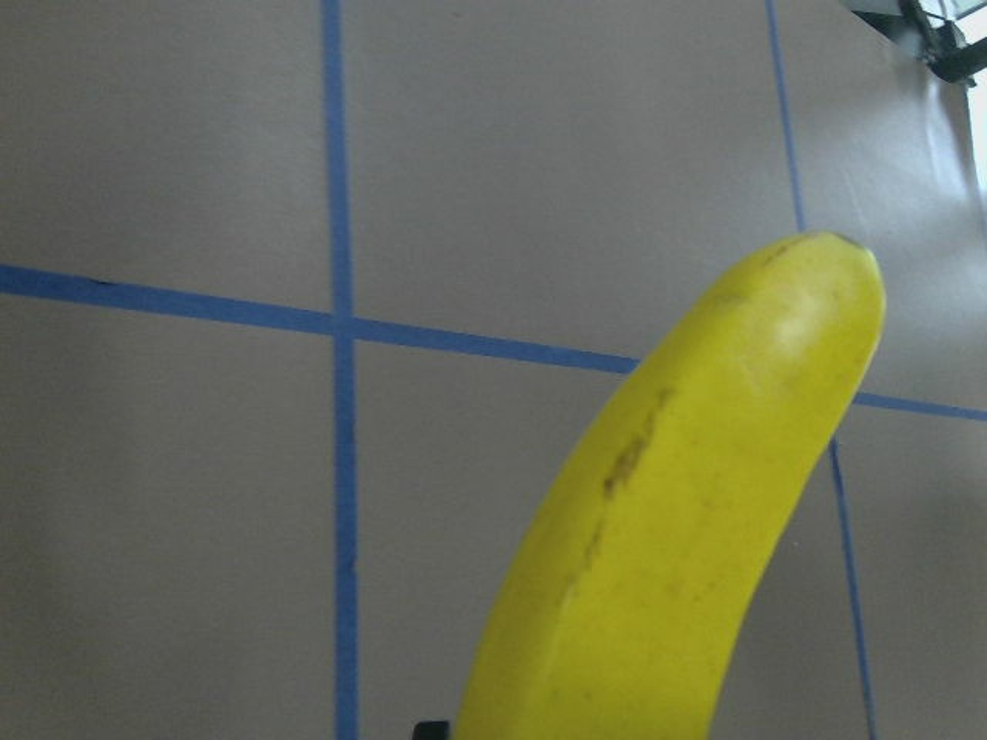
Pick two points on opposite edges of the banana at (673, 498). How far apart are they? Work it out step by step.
Actual span ≈ 3.9 cm
Endpoints: (571, 454), (776, 544)
Span in pixels = √((776 - 571)² + (544 - 454)²) = 224 px
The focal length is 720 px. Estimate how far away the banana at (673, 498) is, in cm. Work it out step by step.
Depth = focal length × actual span / span in pixels = 720 × 3.9 / 224 = 12.5 cm
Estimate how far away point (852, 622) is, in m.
0.514
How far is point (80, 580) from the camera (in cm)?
24.3
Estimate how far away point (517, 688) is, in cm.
11.0
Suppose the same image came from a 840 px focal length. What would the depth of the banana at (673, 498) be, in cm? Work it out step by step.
Depth = focal length × actual span / span in pixels = 840 × 3.9 / 224 = 14.6 cm
